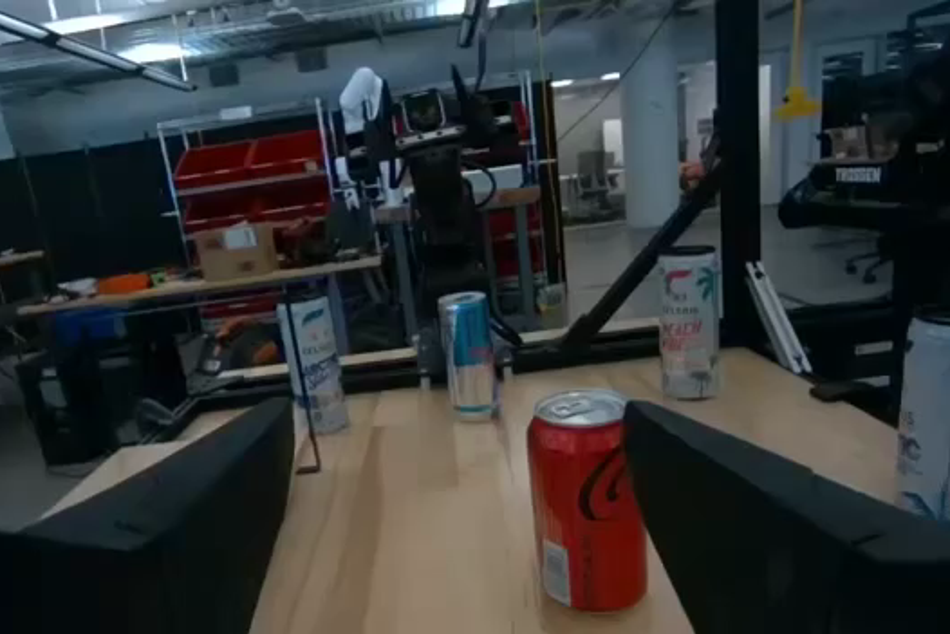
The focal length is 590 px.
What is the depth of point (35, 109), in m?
4.59
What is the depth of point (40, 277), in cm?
365.3
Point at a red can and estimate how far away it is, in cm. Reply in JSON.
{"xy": [587, 517], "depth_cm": 31.8}
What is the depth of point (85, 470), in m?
2.92
